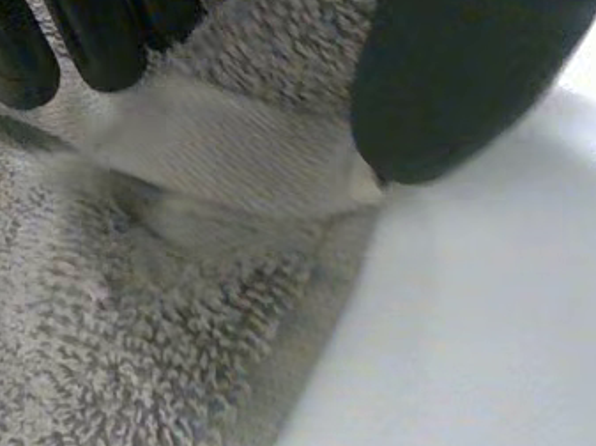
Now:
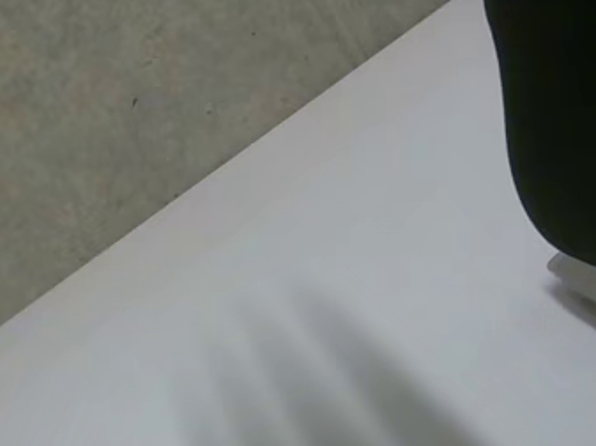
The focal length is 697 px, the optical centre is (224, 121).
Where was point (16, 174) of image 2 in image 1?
out of view
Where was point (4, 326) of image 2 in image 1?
out of view
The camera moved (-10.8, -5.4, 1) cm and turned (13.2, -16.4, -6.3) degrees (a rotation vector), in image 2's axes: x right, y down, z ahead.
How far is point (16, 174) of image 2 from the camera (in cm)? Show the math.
Match in image 1: out of view, so can't triangulate
Estimated depth: about 63.9 cm
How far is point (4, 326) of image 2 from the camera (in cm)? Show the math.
Match in image 1: out of view, so can't triangulate
Estimated depth: about 65.0 cm
